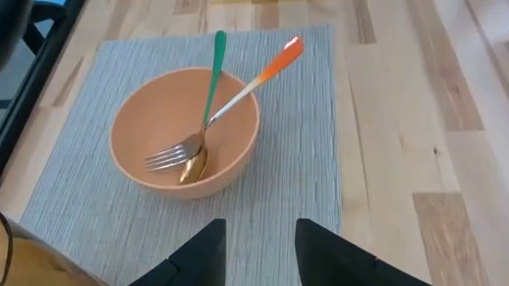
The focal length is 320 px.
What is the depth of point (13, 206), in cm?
37.5
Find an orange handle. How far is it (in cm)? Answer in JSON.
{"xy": [294, 48], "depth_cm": 28.8}
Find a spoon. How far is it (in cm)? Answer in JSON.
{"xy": [194, 170], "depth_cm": 33.5}
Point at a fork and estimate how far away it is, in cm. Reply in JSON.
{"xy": [180, 152], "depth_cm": 34.7}
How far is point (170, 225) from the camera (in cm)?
33.4
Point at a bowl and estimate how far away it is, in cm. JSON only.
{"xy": [160, 112], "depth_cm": 35.7}
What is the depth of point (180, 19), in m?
0.514
